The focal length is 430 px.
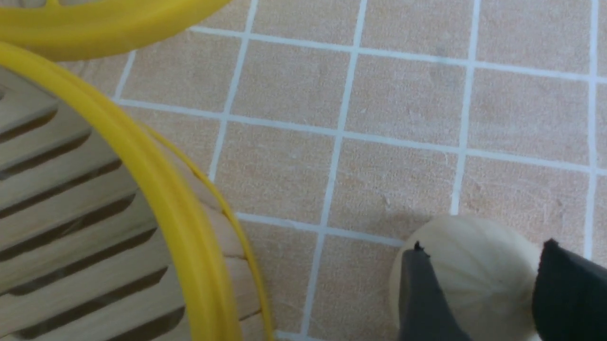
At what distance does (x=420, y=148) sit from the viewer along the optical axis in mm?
170

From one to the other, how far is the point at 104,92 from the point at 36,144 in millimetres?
42

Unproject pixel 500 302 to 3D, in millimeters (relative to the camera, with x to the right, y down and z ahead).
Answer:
(53, 35, 122)

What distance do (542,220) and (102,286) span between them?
0.514ft

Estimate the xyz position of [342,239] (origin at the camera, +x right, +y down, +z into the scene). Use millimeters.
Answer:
(11, 24, 166)

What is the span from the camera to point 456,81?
17.5 centimetres

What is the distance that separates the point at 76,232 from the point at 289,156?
0.083 meters

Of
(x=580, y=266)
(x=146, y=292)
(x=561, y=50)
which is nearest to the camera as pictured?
(x=580, y=266)

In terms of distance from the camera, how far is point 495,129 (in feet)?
0.552

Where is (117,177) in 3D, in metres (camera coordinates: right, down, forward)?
(-0.068, 0.000, 0.152)

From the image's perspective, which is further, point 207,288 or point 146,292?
point 146,292

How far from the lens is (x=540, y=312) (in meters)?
0.107

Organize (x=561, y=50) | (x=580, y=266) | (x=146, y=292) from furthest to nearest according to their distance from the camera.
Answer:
(x=561, y=50)
(x=146, y=292)
(x=580, y=266)

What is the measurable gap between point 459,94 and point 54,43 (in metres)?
0.166

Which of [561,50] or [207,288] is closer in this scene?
[207,288]

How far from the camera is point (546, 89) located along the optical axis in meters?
0.170

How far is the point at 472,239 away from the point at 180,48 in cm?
14.5

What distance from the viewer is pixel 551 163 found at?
6.41 inches

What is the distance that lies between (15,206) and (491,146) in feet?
0.588

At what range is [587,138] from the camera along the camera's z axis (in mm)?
164

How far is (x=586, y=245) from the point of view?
15.4 centimetres

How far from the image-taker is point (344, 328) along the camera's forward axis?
0.154m

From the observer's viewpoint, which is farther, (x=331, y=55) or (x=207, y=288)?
(x=331, y=55)
